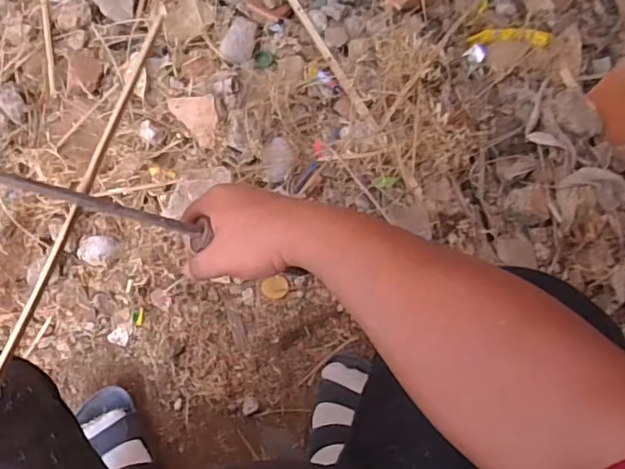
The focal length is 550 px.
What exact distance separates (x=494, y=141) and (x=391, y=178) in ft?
0.54

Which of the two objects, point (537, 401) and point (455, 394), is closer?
point (537, 401)

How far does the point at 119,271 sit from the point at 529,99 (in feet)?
2.22

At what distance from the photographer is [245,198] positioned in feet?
1.37

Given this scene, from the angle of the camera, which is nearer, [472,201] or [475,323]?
[475,323]

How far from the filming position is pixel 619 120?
922 millimetres

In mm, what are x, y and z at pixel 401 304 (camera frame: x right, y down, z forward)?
(50, 42, 334)

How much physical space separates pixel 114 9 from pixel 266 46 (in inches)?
10.23

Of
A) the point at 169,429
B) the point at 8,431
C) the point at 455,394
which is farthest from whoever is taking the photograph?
the point at 169,429

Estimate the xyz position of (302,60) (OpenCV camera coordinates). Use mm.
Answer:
(-22, -276, 898)

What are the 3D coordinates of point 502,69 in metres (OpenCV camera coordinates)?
(0.292, -0.258, 0.937)

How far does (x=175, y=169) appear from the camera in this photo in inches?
32.42

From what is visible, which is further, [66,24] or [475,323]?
[66,24]

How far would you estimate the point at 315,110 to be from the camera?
88.6cm

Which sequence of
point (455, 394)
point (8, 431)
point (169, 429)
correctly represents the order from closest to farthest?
point (455, 394) < point (8, 431) < point (169, 429)

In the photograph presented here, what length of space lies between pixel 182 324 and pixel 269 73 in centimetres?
42.3

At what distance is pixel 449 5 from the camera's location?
101.3cm

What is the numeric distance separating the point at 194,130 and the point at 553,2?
0.64 metres

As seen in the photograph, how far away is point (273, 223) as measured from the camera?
0.40 meters

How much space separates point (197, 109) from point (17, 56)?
1.052ft

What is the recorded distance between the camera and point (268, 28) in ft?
2.98

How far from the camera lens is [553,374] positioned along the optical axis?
287mm

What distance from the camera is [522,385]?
29.3cm
